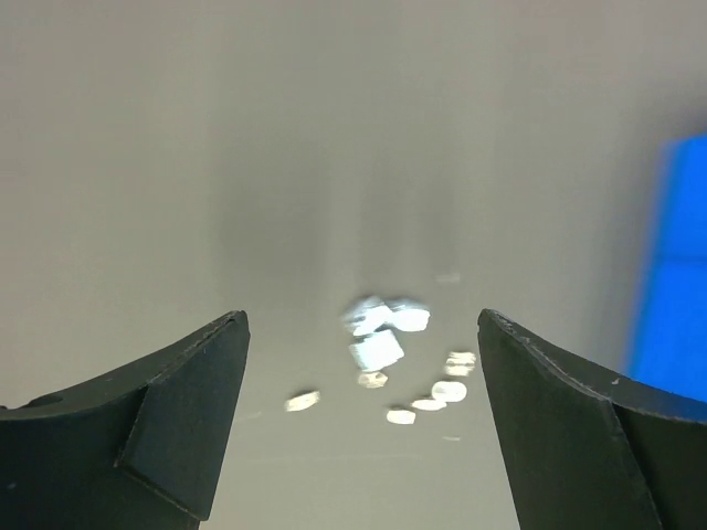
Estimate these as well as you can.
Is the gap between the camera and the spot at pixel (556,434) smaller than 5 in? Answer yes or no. yes
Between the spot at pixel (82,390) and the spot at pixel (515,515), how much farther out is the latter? 8.6 in
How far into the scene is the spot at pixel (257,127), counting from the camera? 10.3 in
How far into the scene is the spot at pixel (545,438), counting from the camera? 3.7 in
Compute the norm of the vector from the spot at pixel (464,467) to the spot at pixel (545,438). 8.8 in
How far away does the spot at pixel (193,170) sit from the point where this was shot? 10.1 in
